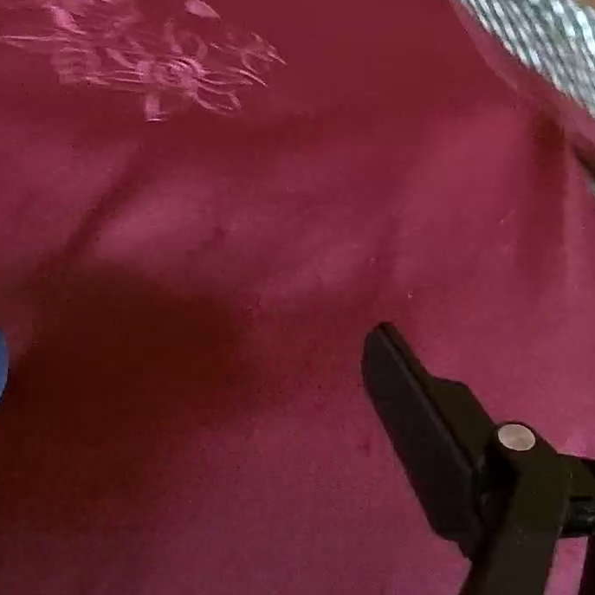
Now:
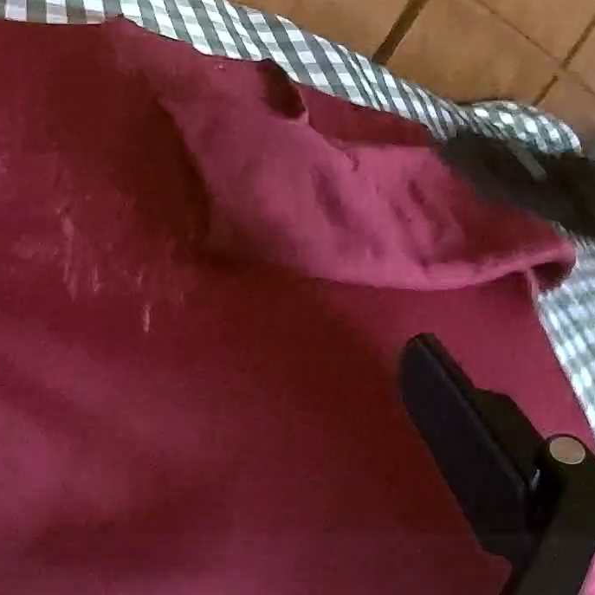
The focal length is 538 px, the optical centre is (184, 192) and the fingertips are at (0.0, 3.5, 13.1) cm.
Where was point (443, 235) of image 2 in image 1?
[470, 74]
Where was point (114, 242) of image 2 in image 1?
[115, 32]
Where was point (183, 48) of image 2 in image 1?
out of view
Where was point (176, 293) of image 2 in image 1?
[185, 83]
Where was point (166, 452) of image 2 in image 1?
[167, 247]
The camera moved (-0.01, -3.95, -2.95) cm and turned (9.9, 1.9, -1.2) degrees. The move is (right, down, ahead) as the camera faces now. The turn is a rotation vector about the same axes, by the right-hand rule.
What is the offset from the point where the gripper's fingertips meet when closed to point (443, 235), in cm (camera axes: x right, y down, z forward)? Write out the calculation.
Same point in image 1: (470, 74)
Lens distortion: too large to triangulate
Depth ≈ 29.5 cm
Right of the camera ≈ 15.5 cm
Down from the camera ≈ 2.6 cm
From the fingertips = (right, down, depth) − fingertips = (15.5, 2.6, 29.5) − (0.0, 3.5, 13.1) = (15.5, -0.9, 16.4) cm
Would closing now pinch that exact spot? no
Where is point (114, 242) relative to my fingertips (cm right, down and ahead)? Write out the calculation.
Same point in image 1: (115, 32)
Lens distortion: small
Corrected for the turn = (115, 32) rotated by (-9.9, -1.9, 1.2) degrees = (102, 127)
Parallax in y = 127 − 242 = -115 px
Pixels from centre = 127 − 192 = -65 px
Depth = (focal length × move down − pixels from centre × move ahead) ÷ parallax = (538 × (-3.95) − (-65) × (-2.95)) ÷ (-115) = (-2125.1 − 191.75) ÷ (-115) = -2316.85 ÷ (-115) = 20.1 cm
Right of the camera = (x − centre x) × depth ÷ focal length = (114 − 184) × 20.1 ÷ 538 = -2.6 cm
Down from the camera = (y − centre y) × depth ÷ focal length = (242 − 192) × 20.1 ÷ 538 = 1.9 cm
From the fingertips = (right, down, depth) − fingertips = (-2.6, 1.9, 20.1) − (0.0, 3.5, 13.1) = (-2.6, -1.6, 7.0) cm
Would closing now pinch that exact spot? no
